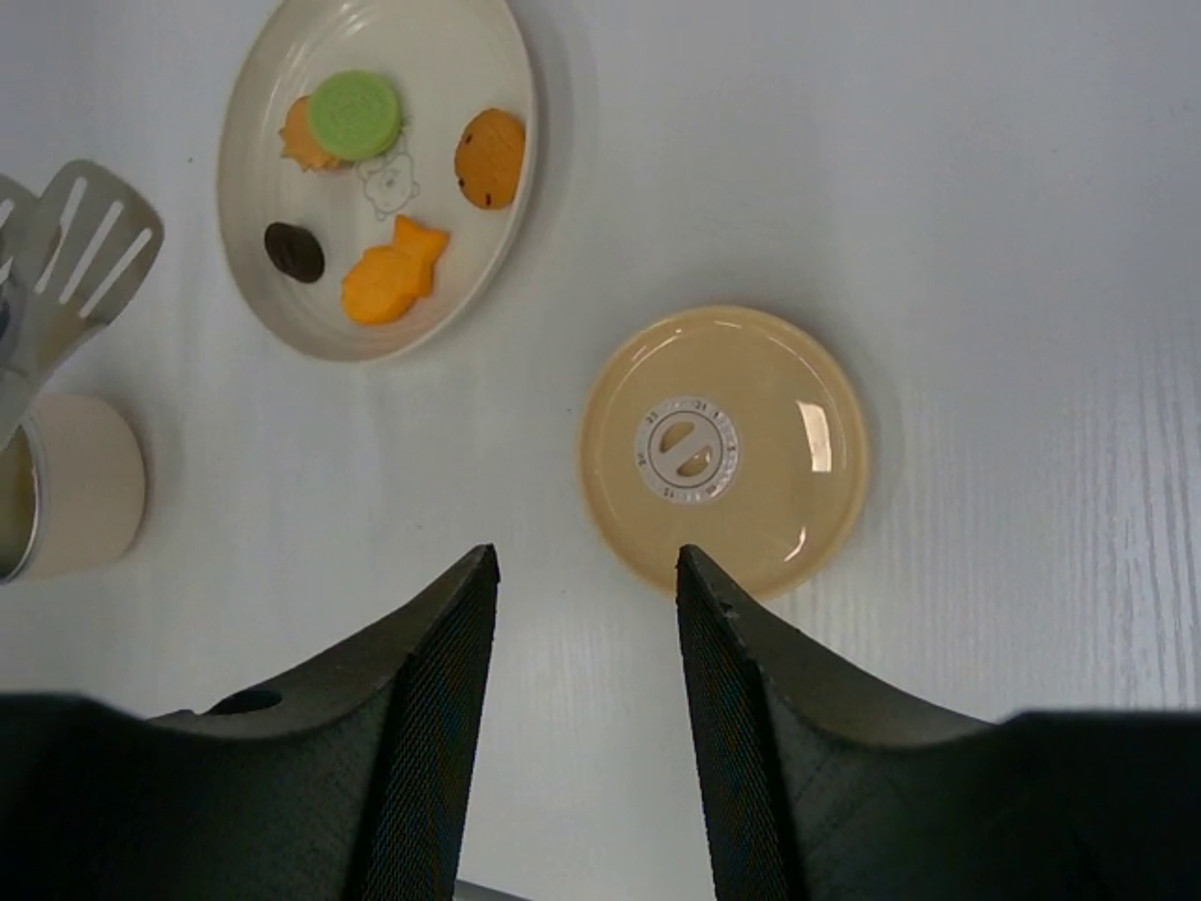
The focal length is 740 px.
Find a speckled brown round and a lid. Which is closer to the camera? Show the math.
Speckled brown round: pixel (490, 156), depth: about 32.7 cm
Lid: pixel (723, 449), depth: about 28.5 cm
Depths: 28.5 < 32.7
Closer to the camera: lid
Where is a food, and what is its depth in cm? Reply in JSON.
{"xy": [393, 273], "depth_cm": 34.6}
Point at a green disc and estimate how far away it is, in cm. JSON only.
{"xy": [357, 115], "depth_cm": 35.0}
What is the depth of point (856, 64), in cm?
26.8
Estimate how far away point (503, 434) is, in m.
0.341
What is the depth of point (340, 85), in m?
0.352
